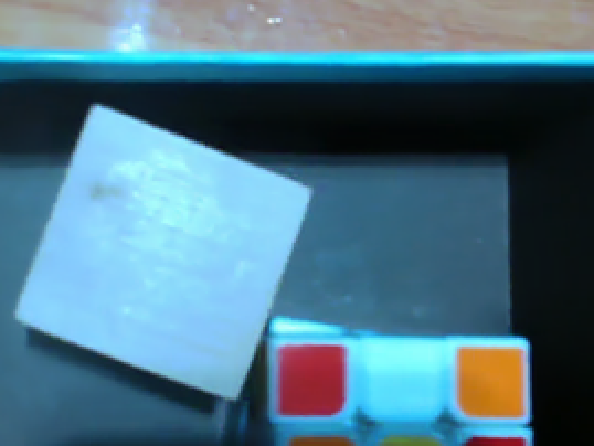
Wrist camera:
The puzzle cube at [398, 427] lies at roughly 0.193 m from the camera.
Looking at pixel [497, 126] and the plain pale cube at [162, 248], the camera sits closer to the plain pale cube at [162, 248].
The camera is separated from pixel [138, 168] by 0.203 m.
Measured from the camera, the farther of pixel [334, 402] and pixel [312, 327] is pixel [312, 327].
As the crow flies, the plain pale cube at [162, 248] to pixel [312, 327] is 0.064 m.
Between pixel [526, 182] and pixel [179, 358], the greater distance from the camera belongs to pixel [526, 182].
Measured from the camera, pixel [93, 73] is 0.203 m away.
